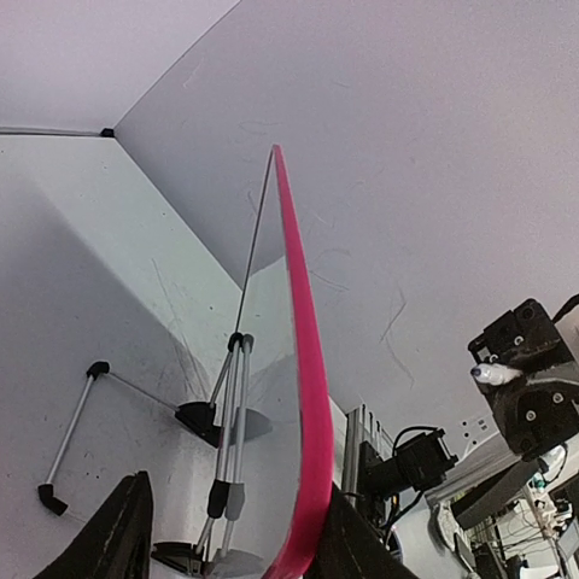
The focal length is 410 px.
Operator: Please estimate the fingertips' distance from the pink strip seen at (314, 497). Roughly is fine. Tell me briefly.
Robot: Measured from the fingertips, the pink strip seen at (314, 497) is 3 centimetres away.
